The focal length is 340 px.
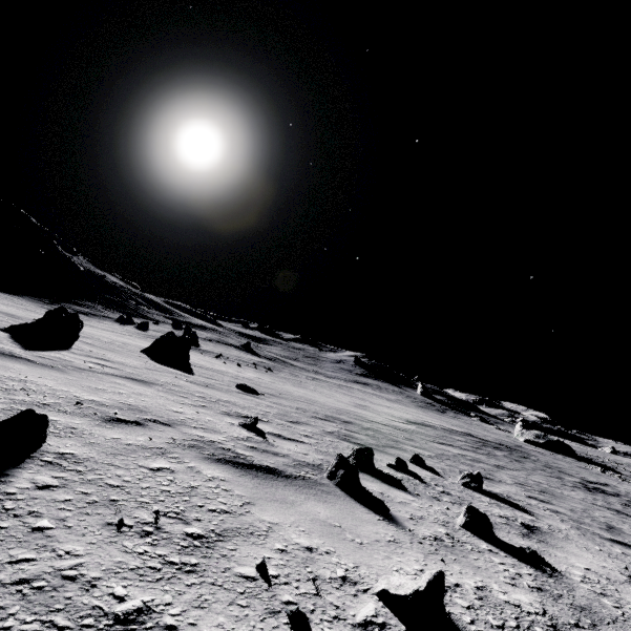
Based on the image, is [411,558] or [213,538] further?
[411,558]

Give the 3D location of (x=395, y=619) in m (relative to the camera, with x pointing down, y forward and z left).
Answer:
(1.32, 1.45, -0.34)

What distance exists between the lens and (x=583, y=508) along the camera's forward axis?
7977 mm

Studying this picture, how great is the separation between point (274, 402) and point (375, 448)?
3812 millimetres

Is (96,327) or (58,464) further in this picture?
(96,327)

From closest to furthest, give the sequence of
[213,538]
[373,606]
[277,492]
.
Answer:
[373,606], [213,538], [277,492]

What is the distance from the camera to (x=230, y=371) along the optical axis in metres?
17.9

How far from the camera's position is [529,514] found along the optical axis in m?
4.96

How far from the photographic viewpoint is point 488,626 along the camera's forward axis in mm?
1625

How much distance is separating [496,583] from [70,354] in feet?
24.9

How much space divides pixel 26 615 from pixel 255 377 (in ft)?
59.8

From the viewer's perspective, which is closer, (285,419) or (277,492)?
(277,492)

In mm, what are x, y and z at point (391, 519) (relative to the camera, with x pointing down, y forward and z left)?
(1684, 2757, -616)

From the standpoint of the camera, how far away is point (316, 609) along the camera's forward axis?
4.43ft

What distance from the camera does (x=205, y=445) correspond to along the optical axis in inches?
125

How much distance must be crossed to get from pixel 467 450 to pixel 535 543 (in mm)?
12254

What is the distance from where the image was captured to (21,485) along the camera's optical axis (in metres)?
1.57

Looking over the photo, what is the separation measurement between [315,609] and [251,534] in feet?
1.83

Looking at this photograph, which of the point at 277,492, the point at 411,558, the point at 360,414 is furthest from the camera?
the point at 360,414

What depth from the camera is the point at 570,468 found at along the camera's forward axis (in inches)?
916

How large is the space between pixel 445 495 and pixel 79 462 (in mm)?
4244

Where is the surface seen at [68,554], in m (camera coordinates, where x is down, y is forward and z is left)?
(0.89, 1.22, 0.92)

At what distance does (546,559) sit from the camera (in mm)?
3036
